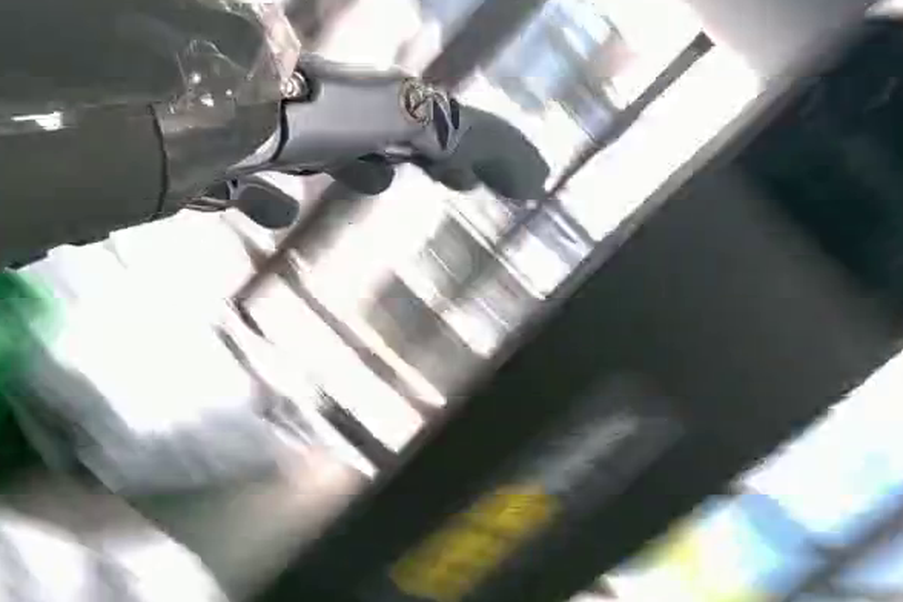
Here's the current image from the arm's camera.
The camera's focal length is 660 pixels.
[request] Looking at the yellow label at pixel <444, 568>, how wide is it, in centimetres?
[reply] 4
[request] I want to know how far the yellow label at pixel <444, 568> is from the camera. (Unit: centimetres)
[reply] 40
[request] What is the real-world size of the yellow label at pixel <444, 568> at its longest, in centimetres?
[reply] 10
